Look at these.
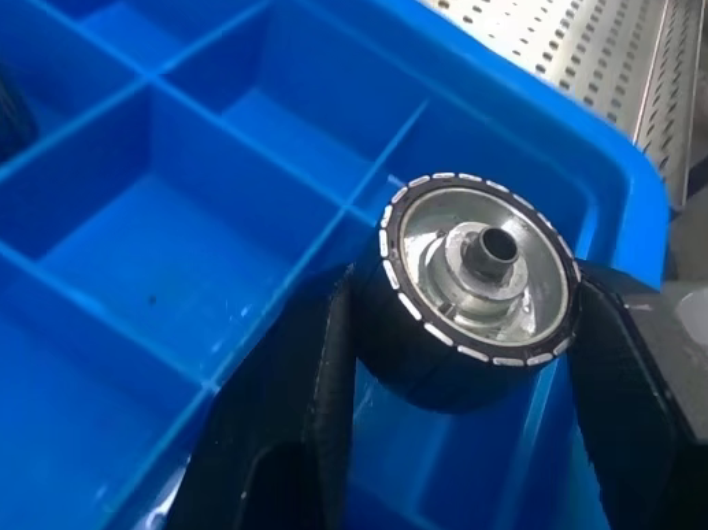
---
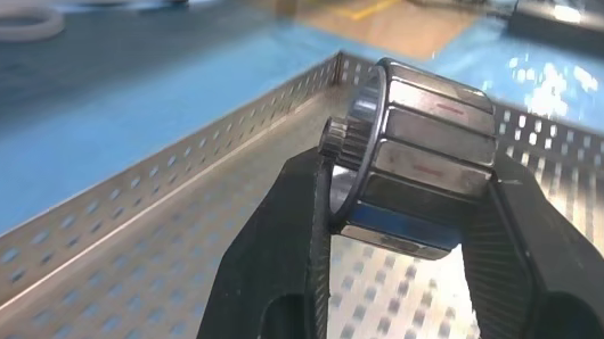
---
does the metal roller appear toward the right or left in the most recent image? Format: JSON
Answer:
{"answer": "right"}
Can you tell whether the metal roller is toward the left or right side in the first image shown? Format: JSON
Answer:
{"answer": "right"}
